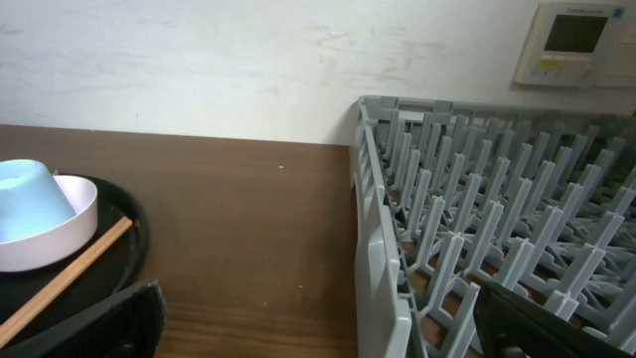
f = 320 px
If this image were spun half a turn, would the gripper appear left of the light-blue cup located at (36, 209)?
A. yes B. no
Answer:
A.
Which way should the light-blue cup located at (36, 209) be pushed to move it toward the middle of the photo, right or left?
A. right B. left
Answer:
A.
